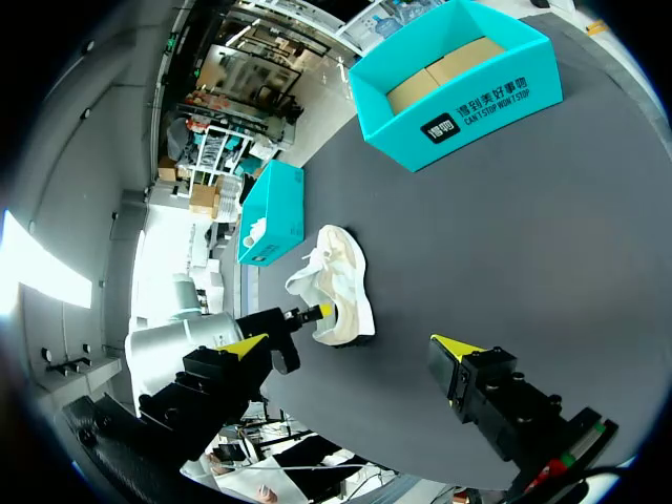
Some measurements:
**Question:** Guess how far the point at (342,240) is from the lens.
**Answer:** ~48.8 cm.

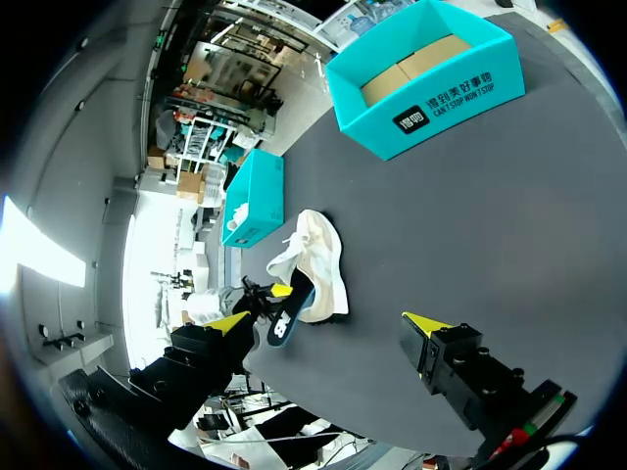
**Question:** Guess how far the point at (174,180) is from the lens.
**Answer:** ~389.6 cm.

